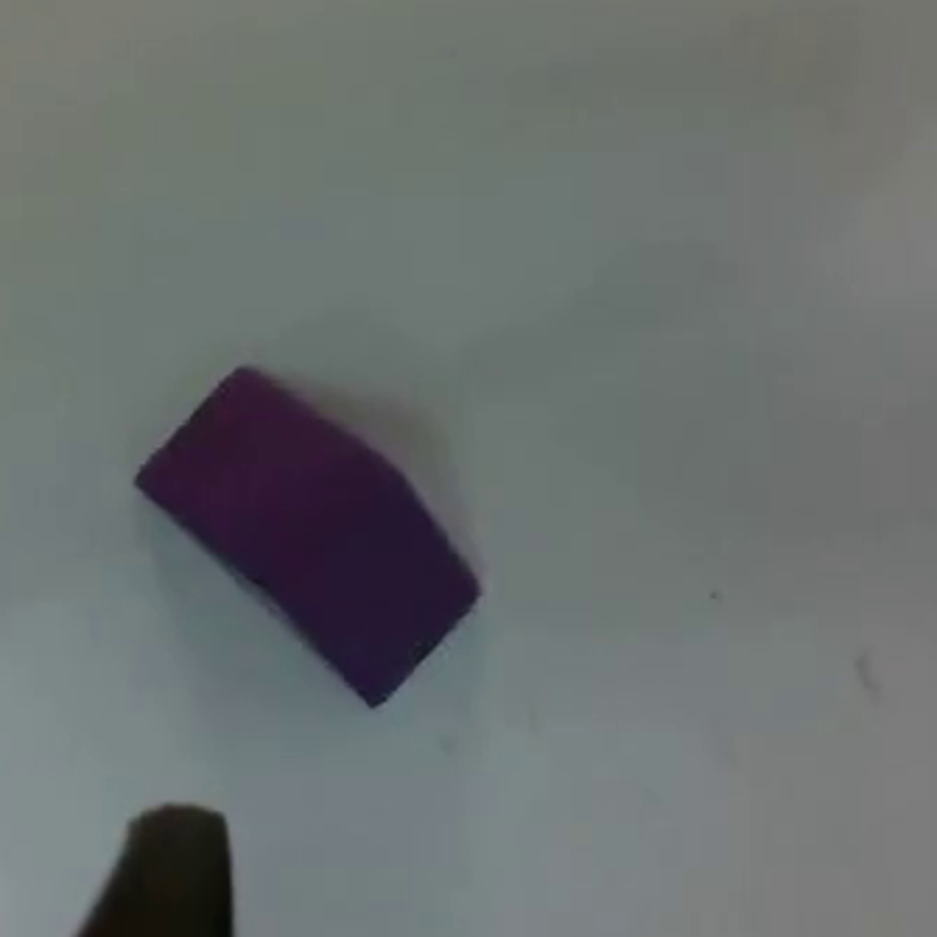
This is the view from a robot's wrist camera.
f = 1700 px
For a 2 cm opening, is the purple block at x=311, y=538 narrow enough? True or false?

False

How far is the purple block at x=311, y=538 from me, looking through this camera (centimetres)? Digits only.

28.7

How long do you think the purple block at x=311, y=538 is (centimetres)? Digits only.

6.0

